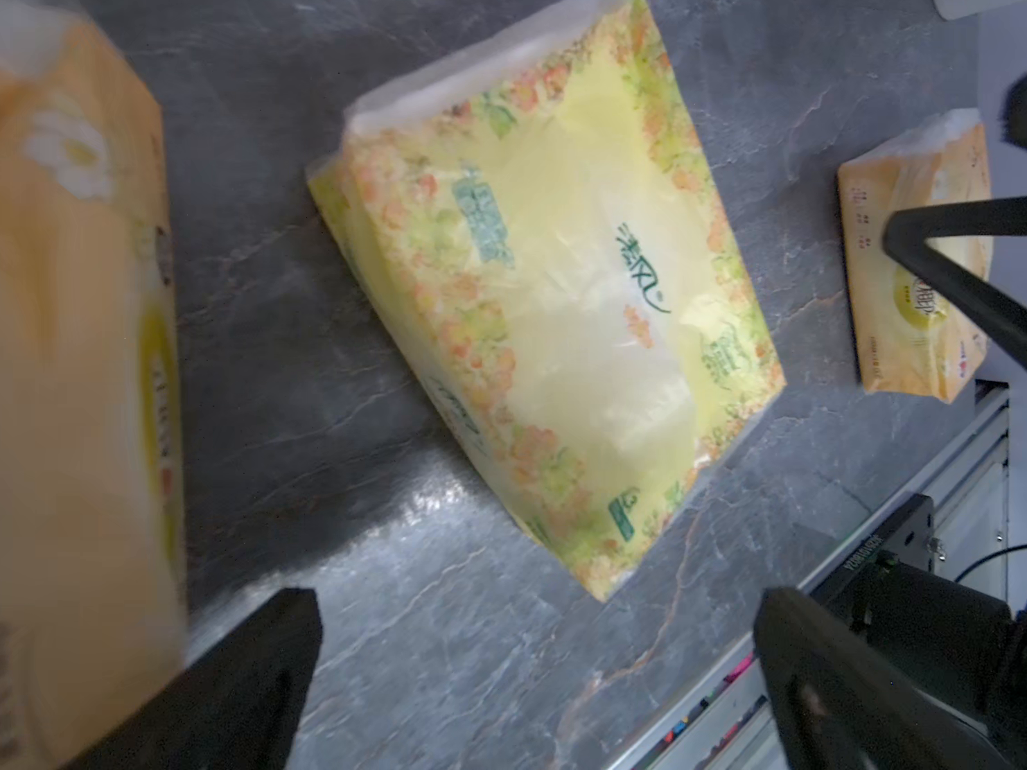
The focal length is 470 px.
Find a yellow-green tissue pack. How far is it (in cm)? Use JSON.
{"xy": [516, 190], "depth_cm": 10.1}
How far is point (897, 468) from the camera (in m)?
0.323
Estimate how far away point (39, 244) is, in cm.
6.8
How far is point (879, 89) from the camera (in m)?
0.277
